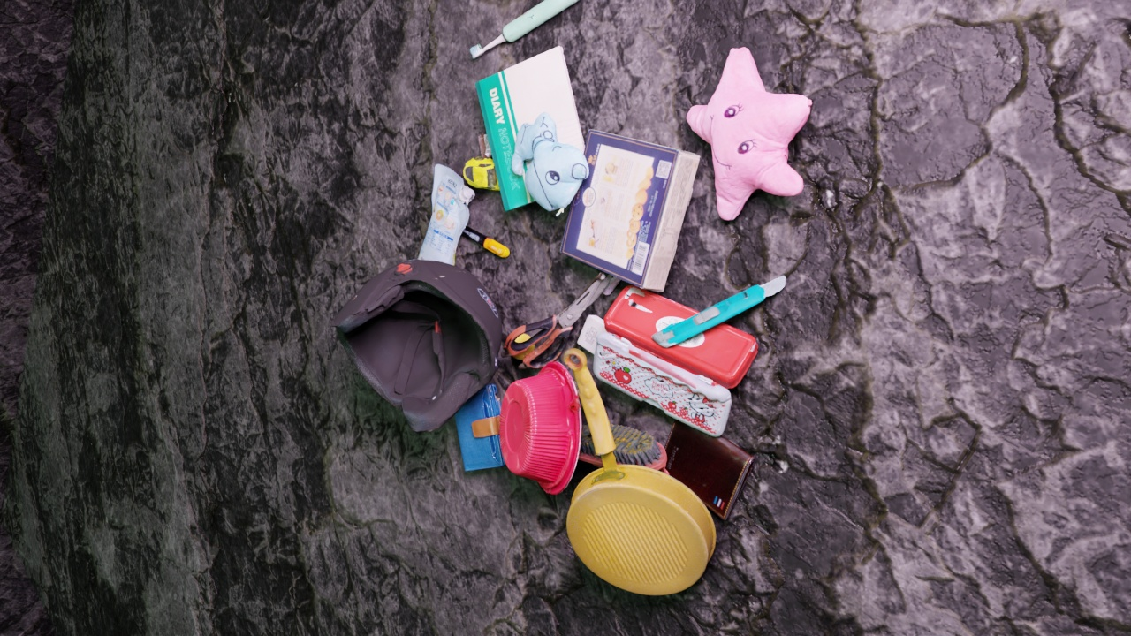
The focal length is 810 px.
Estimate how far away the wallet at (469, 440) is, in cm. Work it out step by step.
Edges: (486, 385), (498, 467)
Real size ≈ 13.5 cm
Size in the image = √((498 − 486)² + (467 − 385)²) = 83 px
Depth = focal length × real size / size in the image = 810 × 13.5 / 83 = 131.7 cm
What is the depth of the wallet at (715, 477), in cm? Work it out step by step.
Edges: (666, 446), (744, 481)
Real size ≈ 11.3 cm
Size in the image = √((744 − 666)² + (481 − 446)²) = 85 px
Depth = focal length × real size / size in the image = 810 × 11.3 / 85 = 107.7 cm
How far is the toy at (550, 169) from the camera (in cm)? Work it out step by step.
Edges: (517, 133), (575, 195)
Real size ≈ 12.0 cm
Size in the image = √((575 − 517)² + (195 − 133)²) = 85 px
Depth = focal length × real size / size in the image = 810 × 12.0 / 85 = 114.4 cm
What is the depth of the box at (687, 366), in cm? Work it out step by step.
Edges: (585, 321), (736, 387)
Real size ≈ 21.3 cm
Size in the image = √((736 − 585)² + (387 − 321)²) = 165 px
Depth = focal length × real size / size in the image = 810 × 21.3 / 165 = 104.6 cm
